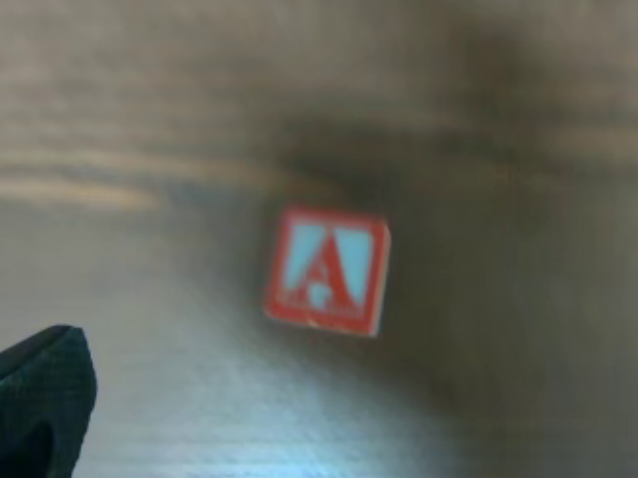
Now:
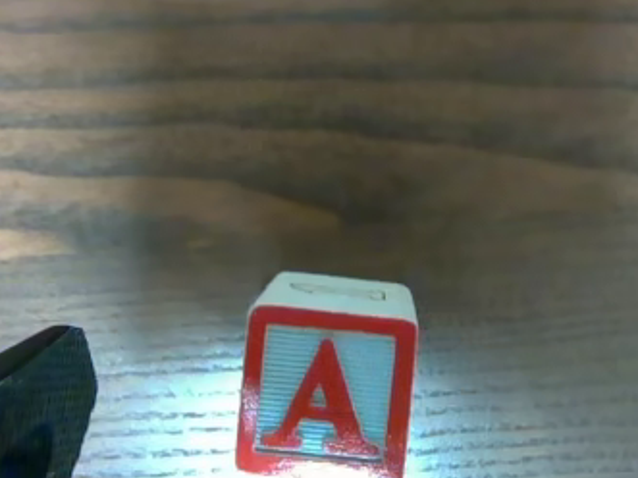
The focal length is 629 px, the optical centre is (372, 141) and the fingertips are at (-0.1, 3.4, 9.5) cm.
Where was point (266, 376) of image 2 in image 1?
[290, 253]
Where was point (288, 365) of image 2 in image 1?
[304, 246]
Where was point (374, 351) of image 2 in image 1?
[359, 243]
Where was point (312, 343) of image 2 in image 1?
[320, 233]
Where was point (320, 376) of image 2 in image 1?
[324, 255]
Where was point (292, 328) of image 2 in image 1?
[308, 223]
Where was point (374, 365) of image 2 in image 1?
[359, 251]
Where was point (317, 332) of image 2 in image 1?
[323, 227]
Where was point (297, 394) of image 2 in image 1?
[309, 266]
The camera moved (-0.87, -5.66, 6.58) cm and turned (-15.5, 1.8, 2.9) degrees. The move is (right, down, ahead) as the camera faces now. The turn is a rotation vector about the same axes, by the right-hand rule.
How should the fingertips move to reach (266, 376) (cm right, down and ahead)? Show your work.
Same point in image 1: (290, 253)
Lens distortion: small
With the camera's turn undone = (290, 253) rotated by (15.5, -1.8, -2.9) degrees = (272, 86)
Disparity in y = 86 − 376 = -290 px
Pixels from centre = 86 − 141 = -55 px
Depth = (focal length × move down − pixels from centre × move ahead) ÷ disparity = (629 × (-5.66) − (-55) × 6.58) ÷ (-290) = (-3560.14 − (-361.9)) ÷ (-290) = -3198.24 ÷ (-290) = 11.0 cm
Right of the camera = (x − centre x) × depth ÷ focal length = (266 − 372) × 11.0 ÷ 629 = -1.9 cm
Down from the camera = (y − centre y) × depth ÷ focal length = (376 − 141) × 11.0 ÷ 629 = 4.1 cm
Offset = (right, down, depth) − fingertips = (-1.9, 4.1, 11.0) − (-0.1, 3.4, 9.5) = (-1.8, 0.7, 1.5) cm
Between the fingers? maybe
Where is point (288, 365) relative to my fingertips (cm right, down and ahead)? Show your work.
Same point in image 1: (304, 246)
Lens distortion: small
With the camera's turn undone = (304, 246) rotated by (15.5, -1.8, -2.9) degrees = (286, 79)
Disparity in y = 79 − 365 = -286 px
Pixels from centre = 79 − 141 = -62 px
Depth = (focal length × move down − pixels from centre × move ahead) ÷ disparity = (629 × (-5.66) − (-62) × 6.58) ÷ (-286) = (-3560.14 − (-407.96)) ÷ (-286) = -3152.18 ÷ (-286) = 11.0 cm
Right of the camera = (x − centre x) × depth ÷ focal length = (288 − 372) × 11.0 ÷ 629 = -1.5 cm
Down from the camera = (y − centre y) × depth ÷ focal length = (365 − 141) × 11.0 ÷ 629 = 3.9 cm
Offset = (right, down, depth) − fingertips = (-1.5, 3.9, 11.0) − (-0.1, 3.4, 9.5) = (-1.4, 0.5, 1.5) cm
Between the fingers? maybe
